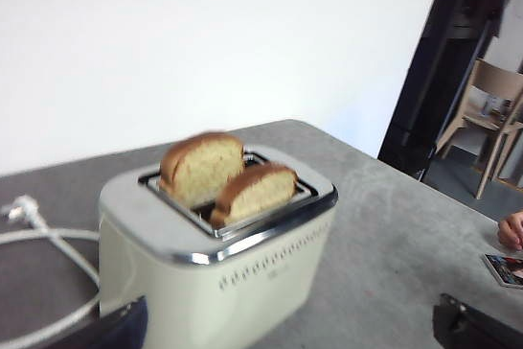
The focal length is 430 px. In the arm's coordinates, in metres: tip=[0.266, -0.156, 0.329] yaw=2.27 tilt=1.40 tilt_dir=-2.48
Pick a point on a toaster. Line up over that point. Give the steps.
Toaster: pixel (218, 279)
Where the gripper would land: below the picture
Offset right in the picture ≈ -0.035 m
Offset up in the picture ≈ 0.201 m
Picture right, in the arm's axes = (cos(yaw), sin(yaw)) = (cos(2.27), sin(2.27)) = (-0.644, 0.765)
Picture up, in the arm's axes = (-sin(yaw), cos(yaw)) = (-0.765, -0.644)
Move = offset right * picture right + offset up * picture up = -0.035 * (-0.644, 0.765) + 0.201 * (-0.765, -0.644) = (-0.131, -0.156) m
Goal = tip + move = (0.266, -0.156) + (-0.131, -0.156) = (0.135, -0.312) m
Length of the move = sqrt((-0.131)^2 + (-0.156)^2) = 0.204 m
Lined up before the move (within 0.02 m)? 0.204 >= 0.02, so no
